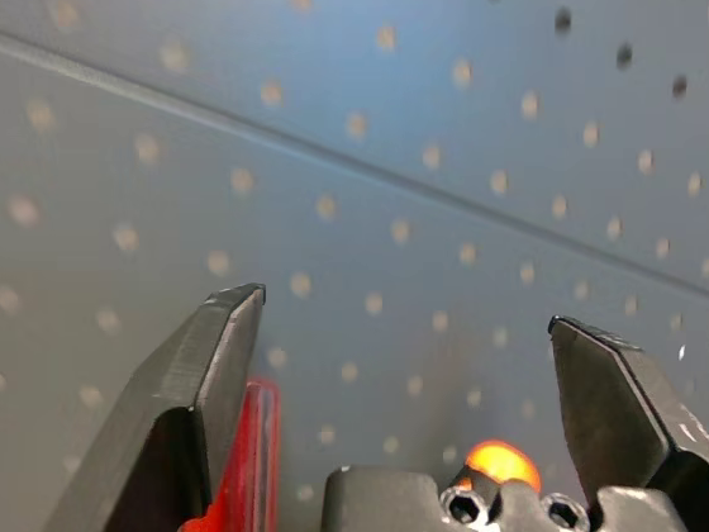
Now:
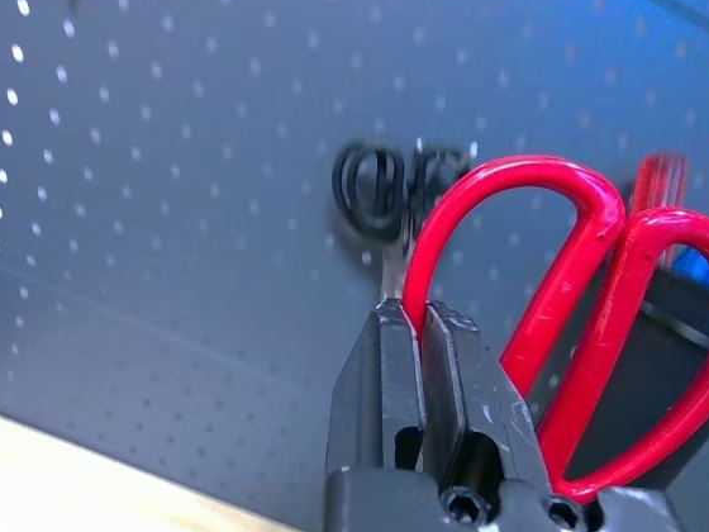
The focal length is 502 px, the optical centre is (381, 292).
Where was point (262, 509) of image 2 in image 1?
out of view
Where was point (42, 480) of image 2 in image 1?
out of view
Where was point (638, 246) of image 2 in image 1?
moved
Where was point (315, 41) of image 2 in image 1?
out of view
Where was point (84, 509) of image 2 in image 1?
out of view
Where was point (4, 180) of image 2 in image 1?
out of view
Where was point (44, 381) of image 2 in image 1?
out of view
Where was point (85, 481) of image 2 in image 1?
out of view
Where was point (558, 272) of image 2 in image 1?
moved
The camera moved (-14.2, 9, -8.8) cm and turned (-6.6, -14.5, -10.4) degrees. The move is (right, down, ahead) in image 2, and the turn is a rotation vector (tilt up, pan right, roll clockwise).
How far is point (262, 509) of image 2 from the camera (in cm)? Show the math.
Match in image 1: out of view, so can't triangulate
Estimated depth ≈ 37.5 cm
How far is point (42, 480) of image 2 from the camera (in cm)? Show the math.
Match in image 1: out of view, so can't triangulate
Estimated depth ≈ 34.2 cm
